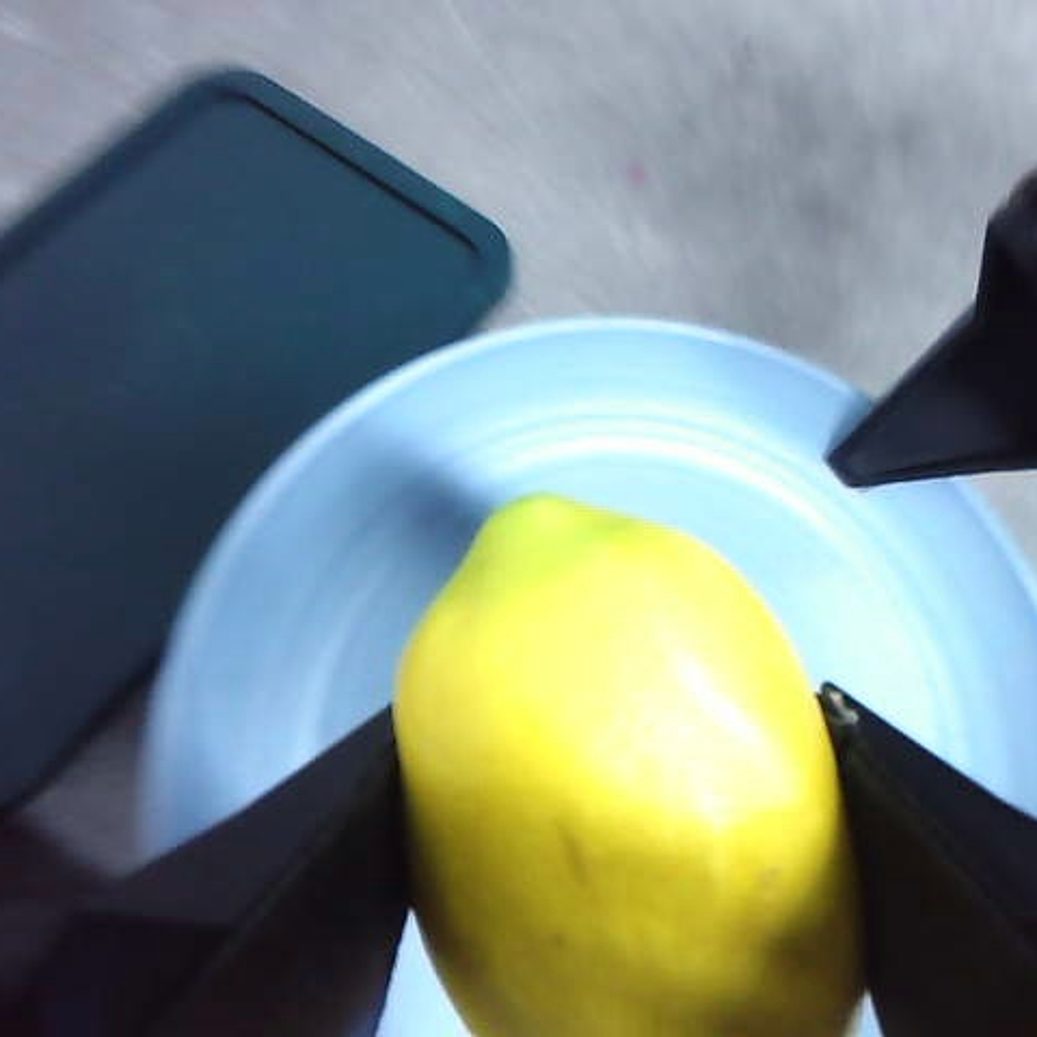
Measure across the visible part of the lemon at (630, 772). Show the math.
Physical size ≈ 4.7 cm
Opposite edges: (406, 800), (830, 748)
Apparent size = √((830 - 406)² + (800 - 748)²) = 427 px
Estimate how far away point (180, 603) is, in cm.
31.6
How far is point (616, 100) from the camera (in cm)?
42.9
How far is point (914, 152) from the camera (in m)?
0.433
